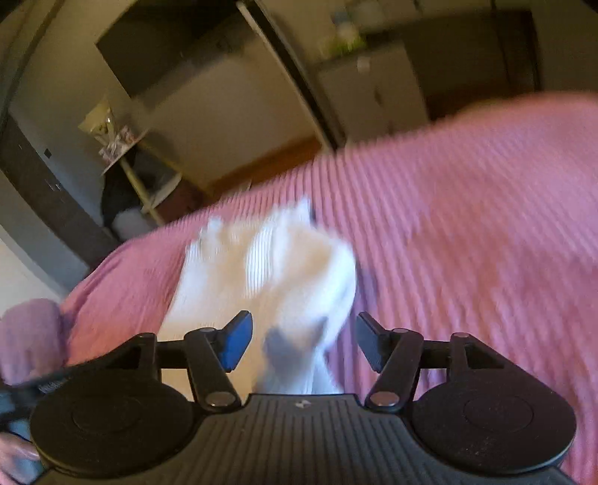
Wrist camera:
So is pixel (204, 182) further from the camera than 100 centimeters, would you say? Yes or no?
Yes.
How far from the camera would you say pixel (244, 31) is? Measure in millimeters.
1182
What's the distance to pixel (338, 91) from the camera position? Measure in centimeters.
103.5
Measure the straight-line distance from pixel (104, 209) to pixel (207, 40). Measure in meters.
1.428
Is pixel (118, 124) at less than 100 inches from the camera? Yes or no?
Yes.
